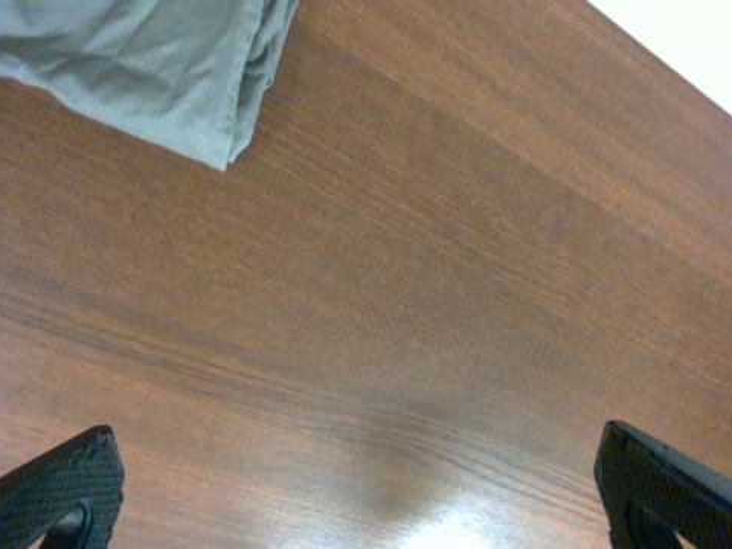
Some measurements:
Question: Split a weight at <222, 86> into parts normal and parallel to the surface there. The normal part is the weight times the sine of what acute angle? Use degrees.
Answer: 79 degrees

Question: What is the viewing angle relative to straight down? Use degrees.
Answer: 18 degrees

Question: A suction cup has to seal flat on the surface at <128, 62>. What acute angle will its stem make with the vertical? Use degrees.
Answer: 13 degrees

